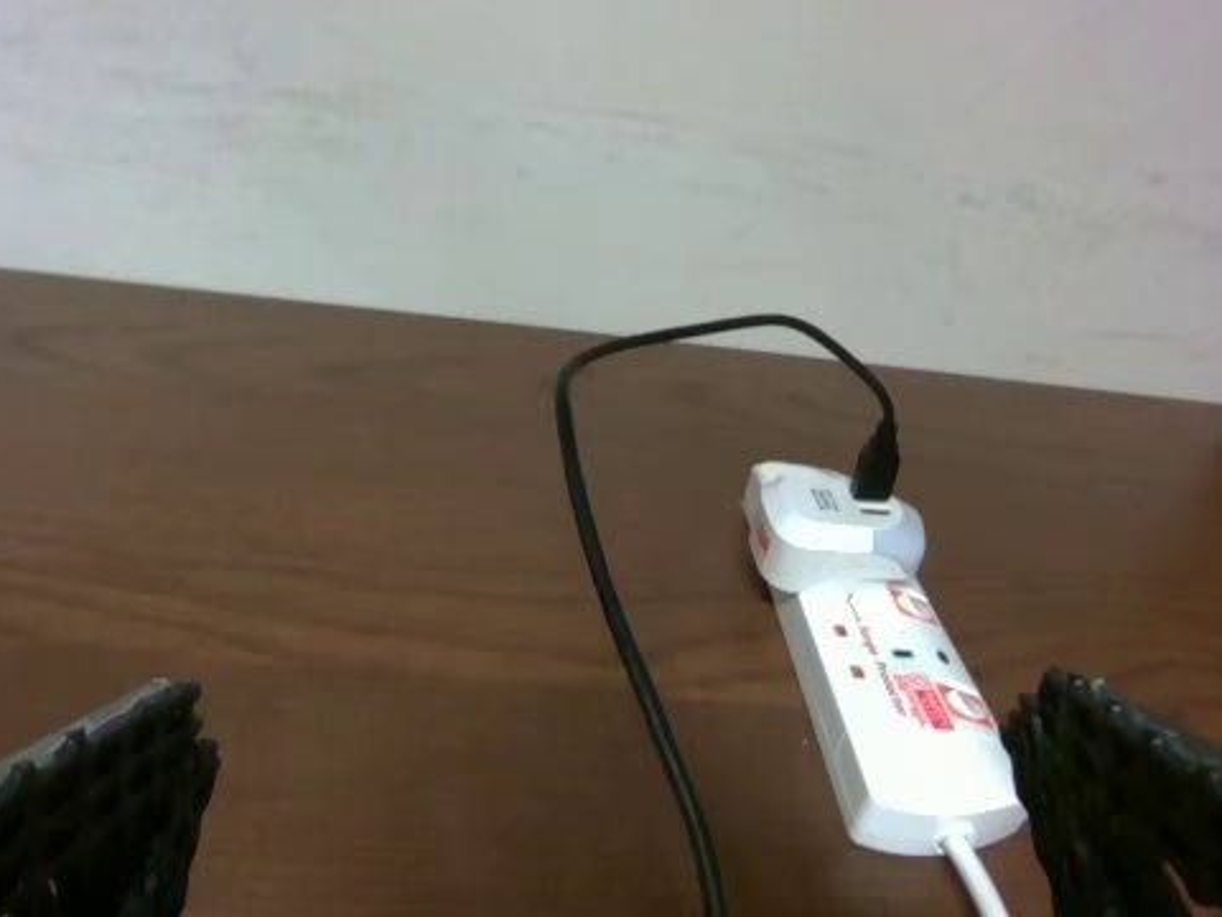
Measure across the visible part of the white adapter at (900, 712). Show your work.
Actual size ≈ 17.0 cm
Opposite edges: (816, 469), (950, 857)
Size in the image = √((950 − 816)² + (857 − 469)²) = 410 px
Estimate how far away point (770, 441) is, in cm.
49.9
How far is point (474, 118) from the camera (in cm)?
54.1
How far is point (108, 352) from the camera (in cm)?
51.5
